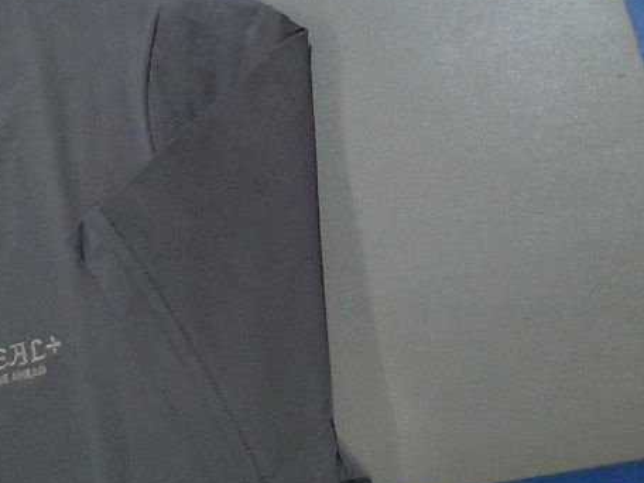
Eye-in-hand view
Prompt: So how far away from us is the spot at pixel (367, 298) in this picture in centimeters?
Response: 25.4

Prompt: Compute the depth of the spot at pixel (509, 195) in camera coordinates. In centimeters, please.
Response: 24.3

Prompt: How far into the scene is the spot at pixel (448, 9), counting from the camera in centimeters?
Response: 25.8

